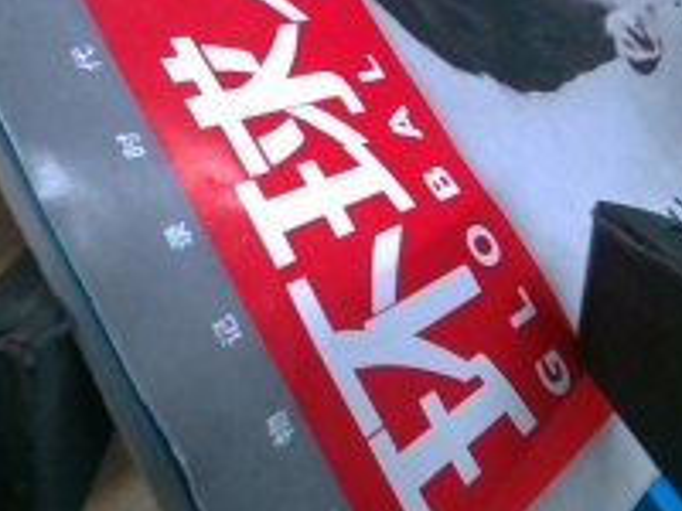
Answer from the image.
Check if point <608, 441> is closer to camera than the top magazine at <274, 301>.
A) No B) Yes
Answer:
A
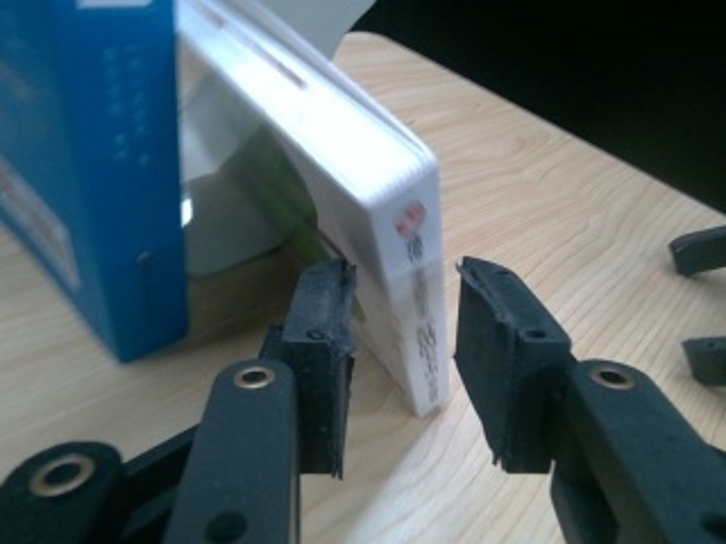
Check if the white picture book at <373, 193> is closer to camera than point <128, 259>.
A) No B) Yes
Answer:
B
